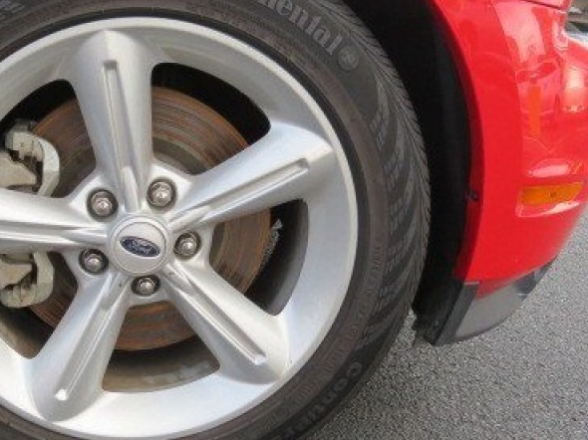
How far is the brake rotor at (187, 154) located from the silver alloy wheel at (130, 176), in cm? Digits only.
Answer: 11.7
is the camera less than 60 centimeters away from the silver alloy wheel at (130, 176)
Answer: nope
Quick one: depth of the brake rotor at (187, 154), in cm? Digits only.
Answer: 120.8
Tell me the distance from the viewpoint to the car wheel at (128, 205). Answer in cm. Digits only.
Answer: 111.9
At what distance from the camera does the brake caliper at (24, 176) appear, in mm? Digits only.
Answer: 1167
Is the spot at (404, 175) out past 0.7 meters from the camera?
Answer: yep
